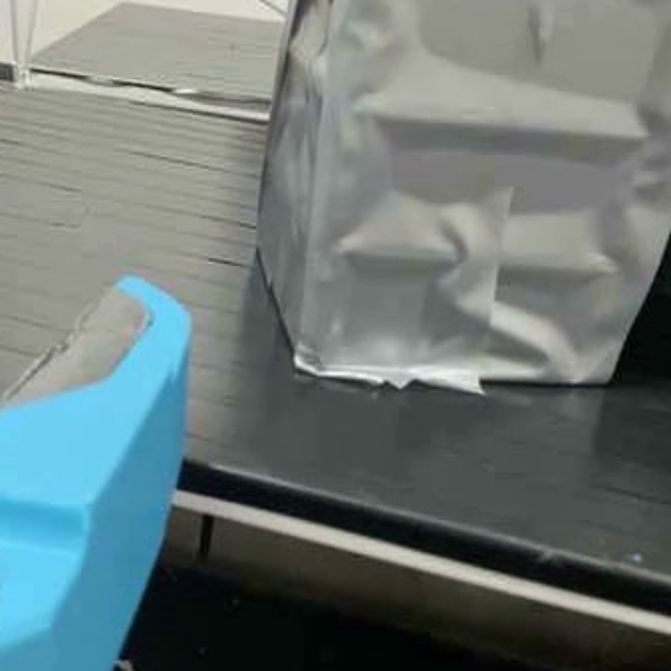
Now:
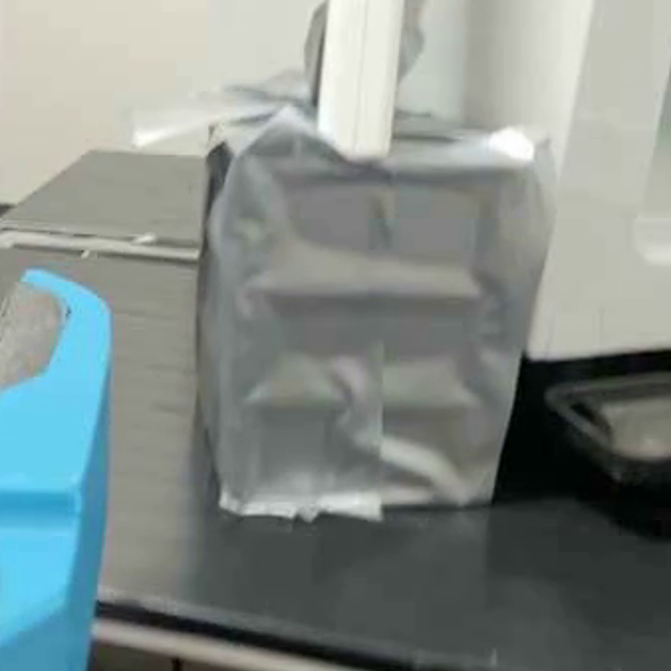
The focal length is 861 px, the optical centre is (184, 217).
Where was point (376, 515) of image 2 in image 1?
[475, 387]
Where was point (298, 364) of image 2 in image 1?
[405, 208]
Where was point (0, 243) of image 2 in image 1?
[29, 85]
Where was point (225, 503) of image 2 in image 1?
[300, 363]
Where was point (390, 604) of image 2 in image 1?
[503, 489]
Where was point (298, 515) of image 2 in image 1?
[387, 380]
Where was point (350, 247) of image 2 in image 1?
[490, 64]
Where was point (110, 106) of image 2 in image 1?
out of view
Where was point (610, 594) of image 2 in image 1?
out of view
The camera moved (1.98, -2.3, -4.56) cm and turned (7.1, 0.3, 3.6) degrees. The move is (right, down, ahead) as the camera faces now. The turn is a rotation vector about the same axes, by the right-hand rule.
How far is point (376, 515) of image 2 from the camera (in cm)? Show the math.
Match in image 1: (475, 387)
Lens distortion: small
With the camera's turn undone = (475, 387) rotated by (-7.1, -0.3, -3.6) degrees = (493, 481)
Disparity in x = 493 - 376 = 117 px
Pixels from centre = 493 - 184 = 309 px
Depth = (focal length · move right - pixels from centre · move ahead) / disparity = (861 · 1.98 - 309 · (-4.56)) / 117 = (1704.78 - (-1409.04)) / 117 = 3113.82 / 117 = 26.6 cm
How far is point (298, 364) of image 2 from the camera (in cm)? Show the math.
Match in image 1: (405, 208)
Lens distortion: small
With the camera's turn undone = (405, 208) rotated by (-7.1, -0.3, -3.6) degrees = (404, 301)
Disparity in x = 404 - 298 = 106 px
Pixels from centre = 404 - 184 = 220 px
Depth = (focal length · move right - pixels from centre · move ahead) / disparity = (861 · 1.98 - 220 · (-4.56)) / 106 = (1704.78 - (-1003.2)) / 106 = 2707.98 / 106 = 25.5 cm
